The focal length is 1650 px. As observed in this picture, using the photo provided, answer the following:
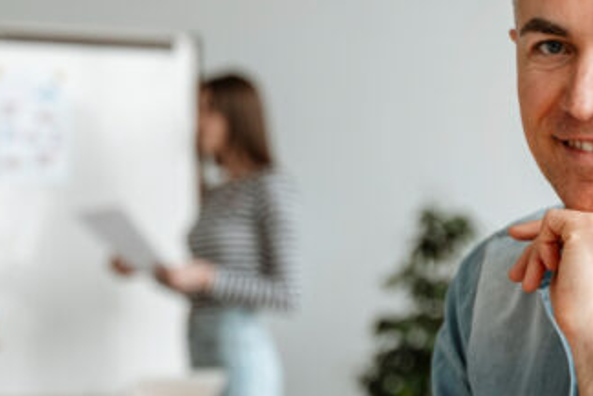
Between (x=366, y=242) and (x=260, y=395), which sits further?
(x=366, y=242)

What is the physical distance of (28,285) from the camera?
5.41m

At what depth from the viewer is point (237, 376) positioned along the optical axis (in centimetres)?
448

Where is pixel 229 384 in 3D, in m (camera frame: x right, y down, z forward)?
(-0.18, 0.50, 4.47)

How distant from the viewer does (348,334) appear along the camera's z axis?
5473 mm

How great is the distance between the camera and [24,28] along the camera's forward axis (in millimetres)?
5493

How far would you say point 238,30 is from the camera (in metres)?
5.62

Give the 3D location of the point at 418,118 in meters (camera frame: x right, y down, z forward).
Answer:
(0.40, -0.26, 5.40)

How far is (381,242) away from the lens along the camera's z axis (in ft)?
17.9

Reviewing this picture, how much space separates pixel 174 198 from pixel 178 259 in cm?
21

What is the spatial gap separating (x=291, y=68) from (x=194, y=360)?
4.40 ft

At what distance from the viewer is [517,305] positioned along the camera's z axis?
154 centimetres

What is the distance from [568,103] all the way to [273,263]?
318cm

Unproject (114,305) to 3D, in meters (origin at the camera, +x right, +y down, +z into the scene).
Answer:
(-0.60, 0.35, 5.44)

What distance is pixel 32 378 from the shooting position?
17.6 ft

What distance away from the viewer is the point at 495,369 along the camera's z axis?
1505 mm

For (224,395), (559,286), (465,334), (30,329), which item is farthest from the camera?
(30,329)

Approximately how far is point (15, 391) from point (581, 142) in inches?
163

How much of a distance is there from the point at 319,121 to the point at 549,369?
13.4ft

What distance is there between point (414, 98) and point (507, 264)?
3842mm

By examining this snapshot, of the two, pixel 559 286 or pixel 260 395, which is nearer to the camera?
pixel 559 286

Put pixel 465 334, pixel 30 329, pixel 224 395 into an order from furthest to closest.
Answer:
pixel 30 329
pixel 224 395
pixel 465 334

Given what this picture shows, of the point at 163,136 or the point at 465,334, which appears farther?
the point at 163,136
